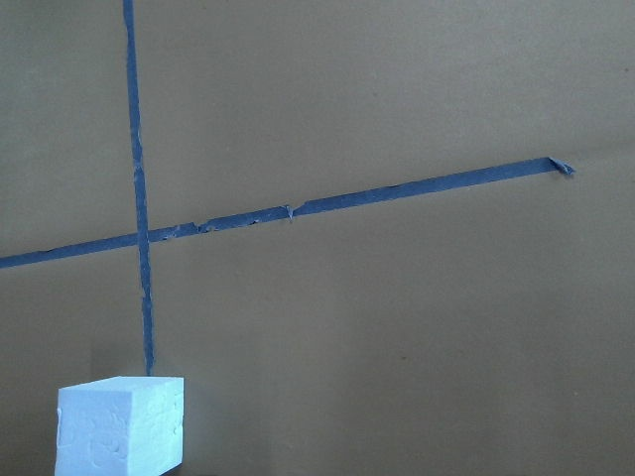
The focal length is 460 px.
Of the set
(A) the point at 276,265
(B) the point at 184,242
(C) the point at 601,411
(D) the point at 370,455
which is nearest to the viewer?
(C) the point at 601,411

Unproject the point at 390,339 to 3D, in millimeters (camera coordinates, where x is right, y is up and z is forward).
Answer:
(48, -70, 310)

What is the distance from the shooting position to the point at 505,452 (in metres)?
0.28

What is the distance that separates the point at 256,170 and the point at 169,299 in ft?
0.40

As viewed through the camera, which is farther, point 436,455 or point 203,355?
point 203,355

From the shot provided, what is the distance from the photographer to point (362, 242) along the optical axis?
32.3 centimetres

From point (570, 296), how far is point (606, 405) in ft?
0.22

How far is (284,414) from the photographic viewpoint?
0.32 metres

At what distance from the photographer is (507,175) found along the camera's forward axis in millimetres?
303

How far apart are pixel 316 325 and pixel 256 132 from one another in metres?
0.15

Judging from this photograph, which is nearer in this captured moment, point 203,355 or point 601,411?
point 601,411

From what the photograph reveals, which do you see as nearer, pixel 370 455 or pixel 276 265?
pixel 370 455

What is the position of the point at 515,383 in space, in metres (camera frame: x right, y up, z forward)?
(0.123, -0.092, 0.286)

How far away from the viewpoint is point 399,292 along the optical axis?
312mm

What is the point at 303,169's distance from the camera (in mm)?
342

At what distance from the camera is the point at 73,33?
420mm

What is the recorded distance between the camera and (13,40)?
0.44 metres

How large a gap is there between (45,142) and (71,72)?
6.7cm

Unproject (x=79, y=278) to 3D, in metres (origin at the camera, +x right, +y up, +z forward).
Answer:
(-0.200, -0.035, 0.383)

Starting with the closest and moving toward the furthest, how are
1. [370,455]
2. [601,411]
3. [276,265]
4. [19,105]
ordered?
[601,411]
[370,455]
[276,265]
[19,105]

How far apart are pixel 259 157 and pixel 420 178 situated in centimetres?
12.3

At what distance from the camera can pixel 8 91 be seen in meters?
0.43

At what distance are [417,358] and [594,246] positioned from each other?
0.430 ft
